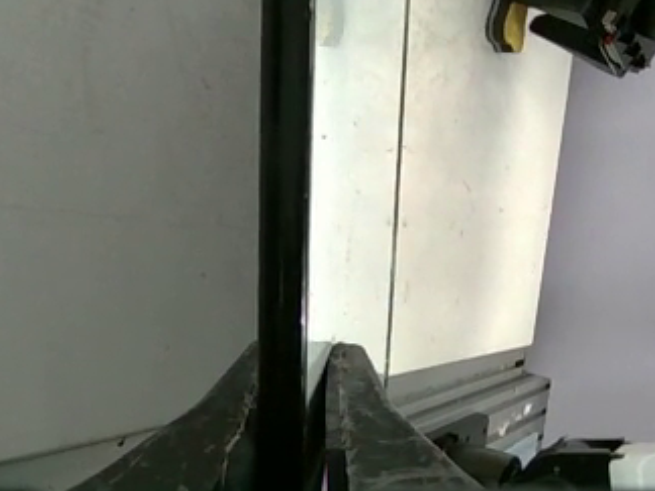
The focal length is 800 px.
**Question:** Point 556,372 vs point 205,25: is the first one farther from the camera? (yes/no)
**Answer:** Yes

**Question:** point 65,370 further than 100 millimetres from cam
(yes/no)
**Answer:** Yes

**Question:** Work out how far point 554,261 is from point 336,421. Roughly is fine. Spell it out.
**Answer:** Eight hundred four millimetres

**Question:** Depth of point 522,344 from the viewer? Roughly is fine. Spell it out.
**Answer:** Seven hundred ninety-seven millimetres

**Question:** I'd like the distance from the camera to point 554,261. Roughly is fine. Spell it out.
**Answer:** Eight hundred sixty-five millimetres

